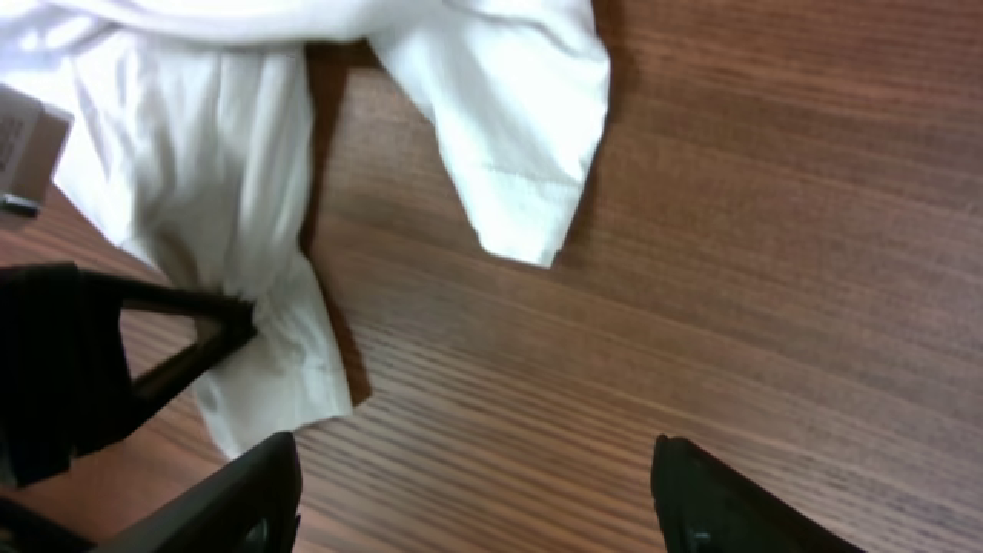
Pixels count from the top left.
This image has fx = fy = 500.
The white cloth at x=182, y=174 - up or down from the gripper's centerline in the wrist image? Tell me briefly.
Up.
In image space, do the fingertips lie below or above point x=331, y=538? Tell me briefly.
The fingertips appear above point x=331, y=538 in the image.
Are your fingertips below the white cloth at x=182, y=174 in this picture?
Yes.
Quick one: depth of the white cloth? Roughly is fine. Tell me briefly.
About 8 inches from the camera.
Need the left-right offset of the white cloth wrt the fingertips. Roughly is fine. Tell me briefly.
Something like 5 inches to the left.
